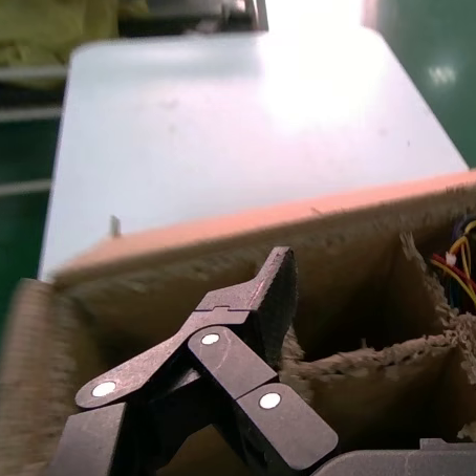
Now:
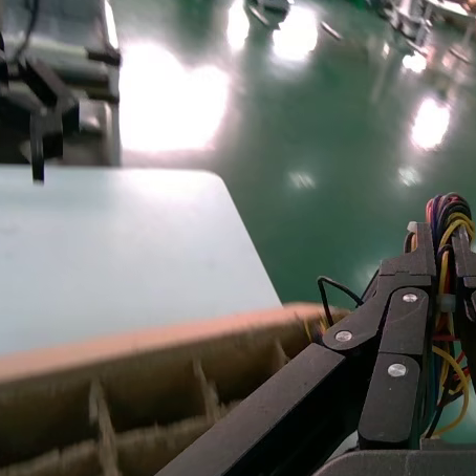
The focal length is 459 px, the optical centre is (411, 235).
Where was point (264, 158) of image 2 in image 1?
[411, 40]
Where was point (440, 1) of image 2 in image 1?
out of view
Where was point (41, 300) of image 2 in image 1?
[205, 183]
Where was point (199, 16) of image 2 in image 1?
out of view
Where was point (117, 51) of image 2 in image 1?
out of view
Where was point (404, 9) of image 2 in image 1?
out of view
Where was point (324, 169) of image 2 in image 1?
out of view
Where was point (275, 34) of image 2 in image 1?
out of view
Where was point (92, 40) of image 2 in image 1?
out of view
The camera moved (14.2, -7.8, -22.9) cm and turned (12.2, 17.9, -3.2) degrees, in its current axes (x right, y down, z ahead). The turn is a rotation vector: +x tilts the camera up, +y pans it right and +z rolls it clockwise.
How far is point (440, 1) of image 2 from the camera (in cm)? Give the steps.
Match in image 1: out of view, so can't triangulate
Estimated depth ≈ 626.4 cm
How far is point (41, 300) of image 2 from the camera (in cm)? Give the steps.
Match in image 1: (205, 183)
Lens distortion: too large to triangulate
Estimated depth ≈ 77.0 cm
